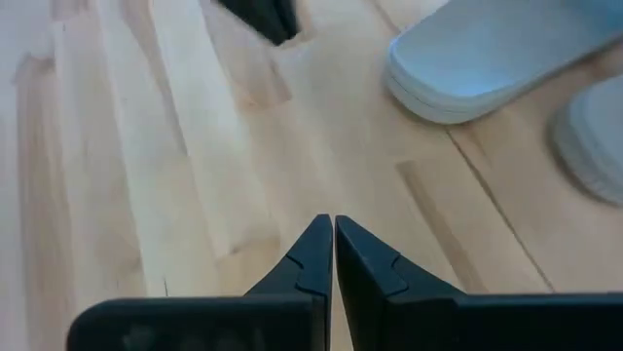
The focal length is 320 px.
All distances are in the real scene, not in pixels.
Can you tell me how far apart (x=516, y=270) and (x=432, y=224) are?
52 millimetres

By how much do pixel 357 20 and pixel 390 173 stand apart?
0.445ft

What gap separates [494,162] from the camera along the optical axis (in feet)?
0.671

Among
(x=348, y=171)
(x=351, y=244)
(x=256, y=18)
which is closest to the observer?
(x=351, y=244)

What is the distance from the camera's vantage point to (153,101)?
247 mm

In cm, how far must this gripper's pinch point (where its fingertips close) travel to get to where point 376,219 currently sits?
9.4

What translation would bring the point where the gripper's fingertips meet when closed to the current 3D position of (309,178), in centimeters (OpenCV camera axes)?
(-1.1, -1.6, 10.3)

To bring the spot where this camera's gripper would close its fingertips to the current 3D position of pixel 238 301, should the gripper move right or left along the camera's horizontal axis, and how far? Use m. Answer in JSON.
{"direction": "left", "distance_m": 0.019}

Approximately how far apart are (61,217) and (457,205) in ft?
0.873

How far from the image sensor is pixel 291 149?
221 mm

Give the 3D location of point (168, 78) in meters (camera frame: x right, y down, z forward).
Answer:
(-0.114, -0.079, 0.255)

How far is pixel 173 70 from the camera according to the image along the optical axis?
0.257 m

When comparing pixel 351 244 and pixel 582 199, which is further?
pixel 582 199

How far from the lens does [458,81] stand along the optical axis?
0.196 m

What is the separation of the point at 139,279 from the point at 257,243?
77mm

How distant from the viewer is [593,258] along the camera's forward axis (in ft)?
0.587

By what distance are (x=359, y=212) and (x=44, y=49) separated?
315 millimetres

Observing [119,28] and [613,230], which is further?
[119,28]

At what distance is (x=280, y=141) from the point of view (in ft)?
0.735

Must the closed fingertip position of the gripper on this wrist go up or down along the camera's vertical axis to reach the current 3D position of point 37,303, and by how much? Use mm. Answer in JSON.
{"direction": "down", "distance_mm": 62}

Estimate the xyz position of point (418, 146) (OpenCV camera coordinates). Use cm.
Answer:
(7.3, -2.0, 21.3)

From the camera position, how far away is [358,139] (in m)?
0.219

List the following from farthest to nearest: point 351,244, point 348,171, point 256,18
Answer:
1. point 348,171
2. point 256,18
3. point 351,244

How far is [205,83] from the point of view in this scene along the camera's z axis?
9.82 inches

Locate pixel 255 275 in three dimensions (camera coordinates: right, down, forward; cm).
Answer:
(-3.3, 6.1, 19.2)

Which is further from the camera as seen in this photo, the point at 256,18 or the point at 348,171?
the point at 348,171

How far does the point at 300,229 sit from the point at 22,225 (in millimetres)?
196
